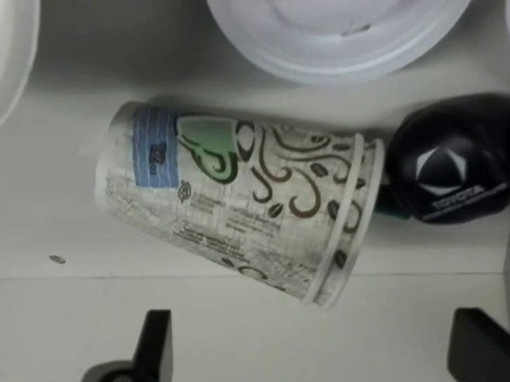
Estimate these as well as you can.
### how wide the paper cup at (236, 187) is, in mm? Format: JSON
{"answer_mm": 71}

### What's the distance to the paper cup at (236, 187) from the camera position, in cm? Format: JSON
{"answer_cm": 23.8}

